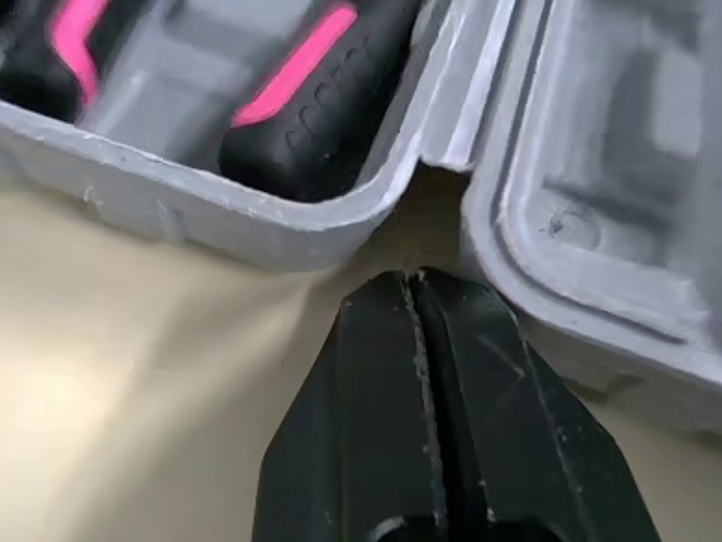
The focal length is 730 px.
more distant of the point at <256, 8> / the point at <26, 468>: point at <256, 8>
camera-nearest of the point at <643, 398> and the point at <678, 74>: point at <643, 398>
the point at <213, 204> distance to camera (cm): 9
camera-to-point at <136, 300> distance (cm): 10
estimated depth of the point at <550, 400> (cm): 7
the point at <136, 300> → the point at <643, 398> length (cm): 7
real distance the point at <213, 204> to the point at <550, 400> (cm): 5
